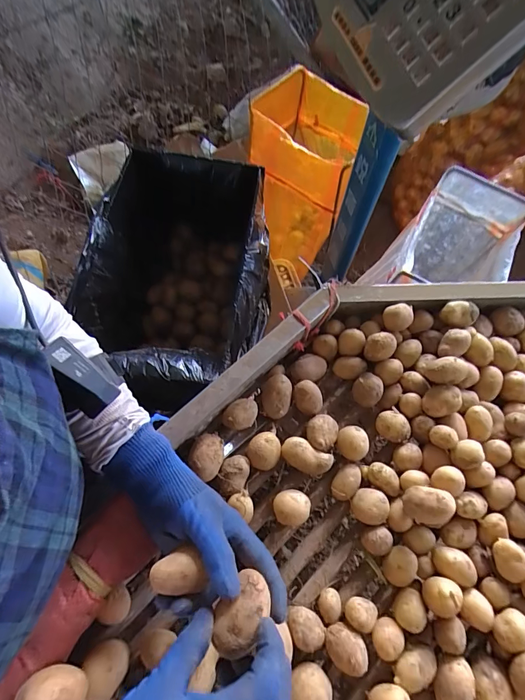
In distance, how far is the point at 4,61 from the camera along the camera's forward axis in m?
1.51

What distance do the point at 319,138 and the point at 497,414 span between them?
0.96 meters

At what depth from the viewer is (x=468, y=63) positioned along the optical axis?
297 millimetres

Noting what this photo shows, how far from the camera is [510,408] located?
18.30 inches

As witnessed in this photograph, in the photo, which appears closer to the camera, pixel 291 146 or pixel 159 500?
pixel 159 500

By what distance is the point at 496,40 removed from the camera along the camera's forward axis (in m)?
0.28

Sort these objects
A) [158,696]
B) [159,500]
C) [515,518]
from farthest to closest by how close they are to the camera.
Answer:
[515,518], [159,500], [158,696]

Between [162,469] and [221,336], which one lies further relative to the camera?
[221,336]

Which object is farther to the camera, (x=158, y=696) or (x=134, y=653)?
(x=134, y=653)

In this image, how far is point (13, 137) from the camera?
61.44 inches

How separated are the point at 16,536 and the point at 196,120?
2.16 meters

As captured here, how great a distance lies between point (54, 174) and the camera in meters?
1.61

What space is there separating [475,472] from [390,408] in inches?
4.47

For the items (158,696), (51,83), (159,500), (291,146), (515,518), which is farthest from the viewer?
(51,83)

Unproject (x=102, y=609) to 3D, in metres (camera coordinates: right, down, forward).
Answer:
(-0.153, 0.247, 0.349)

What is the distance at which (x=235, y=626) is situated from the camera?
10.99 inches

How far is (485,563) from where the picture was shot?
0.40 metres

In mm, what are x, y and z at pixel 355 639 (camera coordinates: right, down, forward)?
(91, 282, 358)

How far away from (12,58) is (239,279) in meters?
1.74

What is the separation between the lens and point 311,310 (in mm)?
474

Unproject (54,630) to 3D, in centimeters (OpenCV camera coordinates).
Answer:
(-18.1, 24.4, 31.9)

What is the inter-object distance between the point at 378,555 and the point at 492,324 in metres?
0.34

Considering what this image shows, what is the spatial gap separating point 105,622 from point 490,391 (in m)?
0.51
